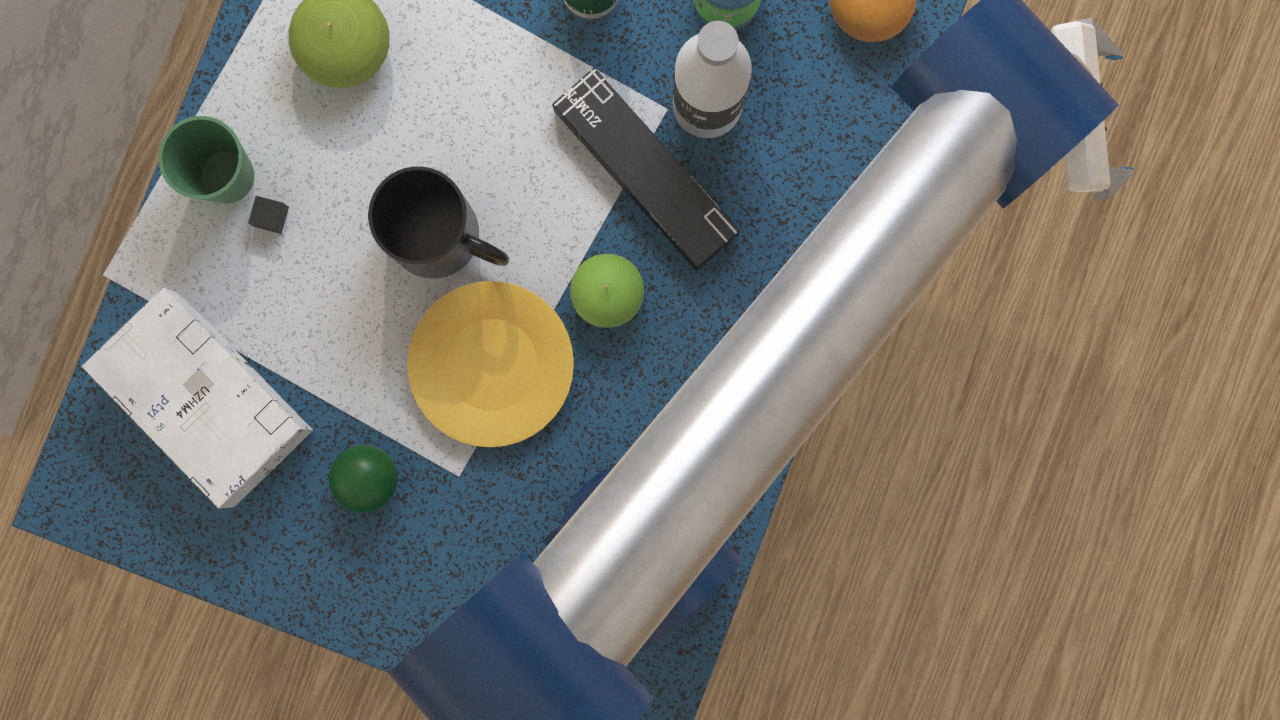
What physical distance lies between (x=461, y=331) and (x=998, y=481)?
0.980m

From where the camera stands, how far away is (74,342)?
91.39 inches

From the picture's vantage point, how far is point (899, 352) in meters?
2.317

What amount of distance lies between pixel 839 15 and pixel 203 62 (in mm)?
546

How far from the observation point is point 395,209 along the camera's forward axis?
1555 millimetres

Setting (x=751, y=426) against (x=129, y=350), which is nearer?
(x=751, y=426)

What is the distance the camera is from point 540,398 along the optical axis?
154.6 cm

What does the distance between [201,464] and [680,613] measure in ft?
1.367

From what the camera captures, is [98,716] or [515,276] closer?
[515,276]

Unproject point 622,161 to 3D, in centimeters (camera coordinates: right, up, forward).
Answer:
(-1.5, 16.6, 153.3)

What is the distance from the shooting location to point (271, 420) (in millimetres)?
1497

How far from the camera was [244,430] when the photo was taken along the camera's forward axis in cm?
149.6

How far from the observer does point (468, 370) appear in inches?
61.18

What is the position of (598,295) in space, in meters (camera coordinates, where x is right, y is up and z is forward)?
(-0.034, 0.053, 1.507)

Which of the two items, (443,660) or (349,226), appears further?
(349,226)

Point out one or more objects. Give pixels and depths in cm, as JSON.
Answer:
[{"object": "box", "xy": [645, 169], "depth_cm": 153.3}, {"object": "plate", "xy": [490, 364], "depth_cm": 155.4}]

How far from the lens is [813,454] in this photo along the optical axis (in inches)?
90.93

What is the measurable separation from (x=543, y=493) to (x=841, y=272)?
46.4 centimetres
